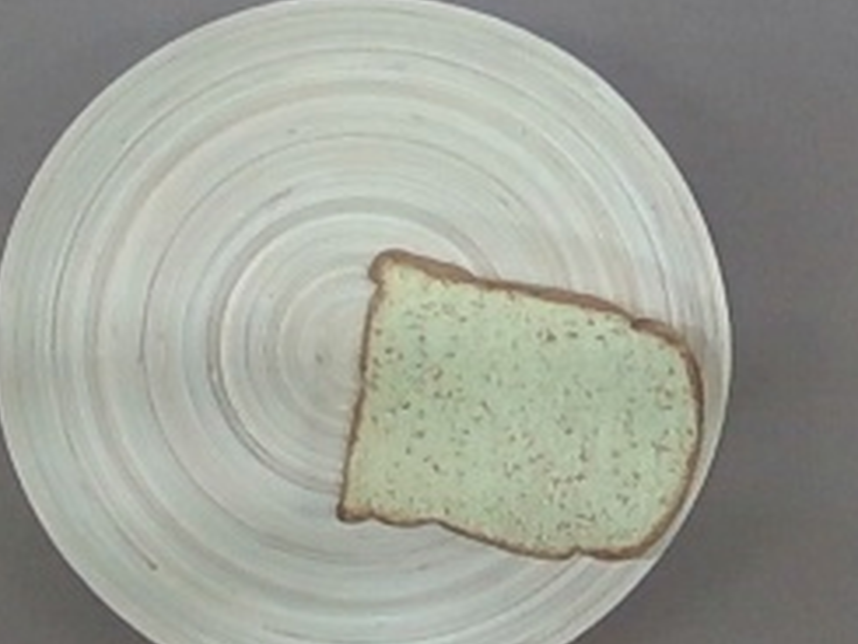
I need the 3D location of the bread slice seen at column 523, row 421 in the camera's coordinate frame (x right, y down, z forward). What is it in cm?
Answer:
3.4, 5.7, 54.9
